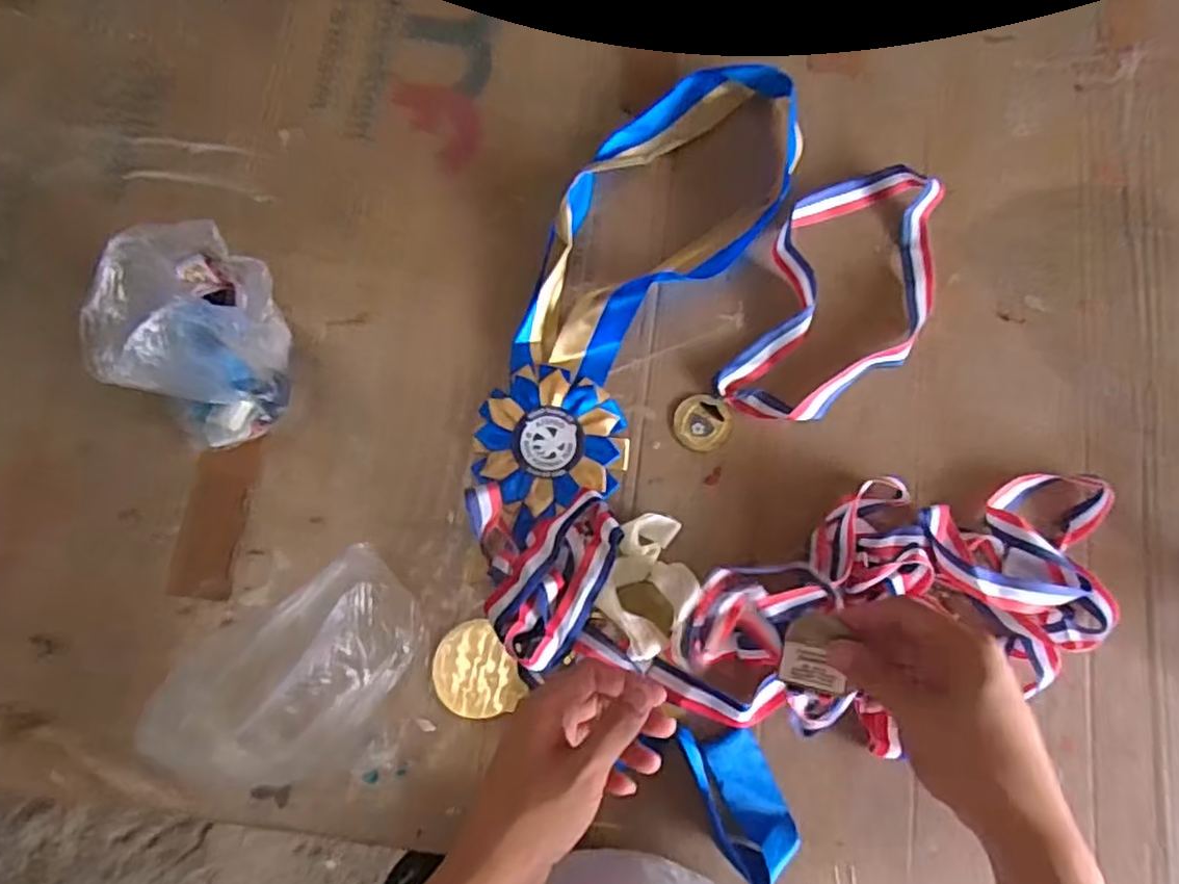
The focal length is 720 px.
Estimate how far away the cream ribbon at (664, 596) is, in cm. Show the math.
Endpoints: (678, 521), (631, 661)
Real span ≈ 11.5 cm
Span in pixels = √((678 − 631)² + (661 − 521)²) = 148 px
Depth = focal length × real span ÷ span in pixels = 720 × 11.5 ÷ 148 = 55.9 cm
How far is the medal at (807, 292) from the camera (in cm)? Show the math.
Endpoints: (899, 165), (788, 421)
Real span ≈ 24.1 cm
Span in pixels = √((899 − 788)² + (421 − 165)²) = 279 px
Depth = focal length × real span ÷ span in pixels = 720 × 24.1 ÷ 279 = 62.2 cm
